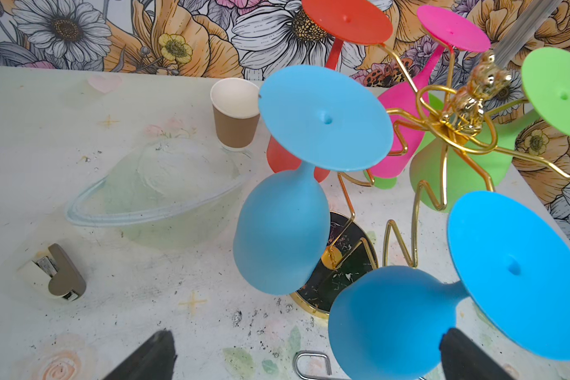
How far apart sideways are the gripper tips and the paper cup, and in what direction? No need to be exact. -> The sideways correction needed to align the end effector with the paper cup is 0.12 meters left.
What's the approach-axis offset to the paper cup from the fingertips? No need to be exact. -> The along-axis distance from the fingertips to the paper cup works out to 0.42 meters.
